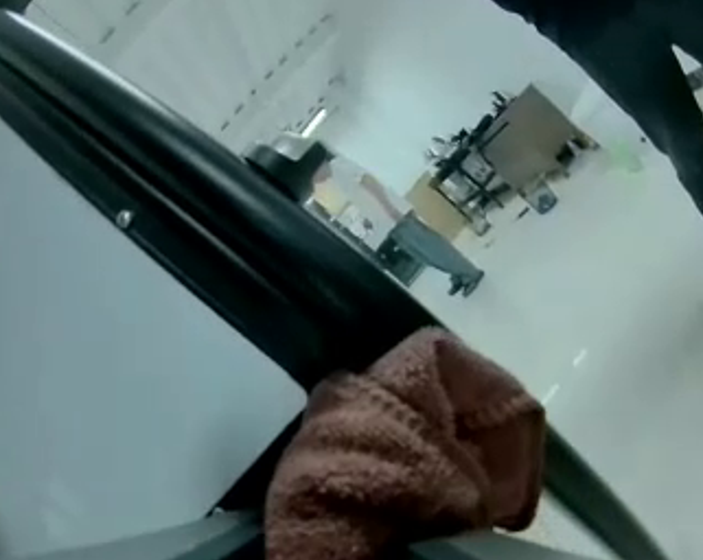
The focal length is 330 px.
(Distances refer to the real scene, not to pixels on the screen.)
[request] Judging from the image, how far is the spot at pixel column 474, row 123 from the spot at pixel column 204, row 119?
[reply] Approx. 2.71 metres
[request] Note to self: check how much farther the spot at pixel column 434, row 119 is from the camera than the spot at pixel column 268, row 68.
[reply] Approx. 0.63 metres
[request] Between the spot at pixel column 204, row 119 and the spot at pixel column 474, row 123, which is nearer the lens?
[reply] The spot at pixel column 204, row 119
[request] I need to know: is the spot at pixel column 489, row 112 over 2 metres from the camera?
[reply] Yes
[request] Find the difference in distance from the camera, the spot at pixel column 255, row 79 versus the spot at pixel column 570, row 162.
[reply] Approx. 0.61 metres
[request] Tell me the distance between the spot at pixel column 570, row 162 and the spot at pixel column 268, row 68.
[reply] Approx. 2.96 metres
